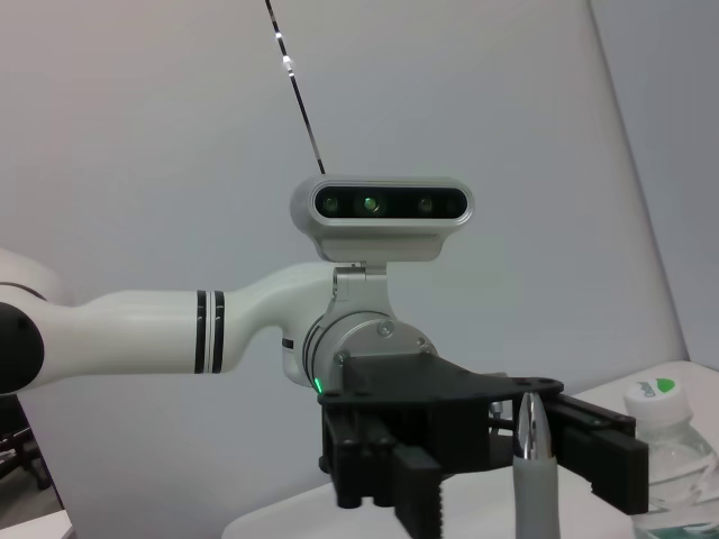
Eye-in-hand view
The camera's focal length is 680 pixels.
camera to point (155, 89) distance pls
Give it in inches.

30 in

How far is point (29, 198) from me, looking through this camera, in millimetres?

735 mm

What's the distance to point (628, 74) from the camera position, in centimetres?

77 cm

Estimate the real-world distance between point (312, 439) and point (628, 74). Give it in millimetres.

560 mm

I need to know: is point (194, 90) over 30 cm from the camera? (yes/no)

yes

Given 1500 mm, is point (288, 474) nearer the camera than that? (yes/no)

yes

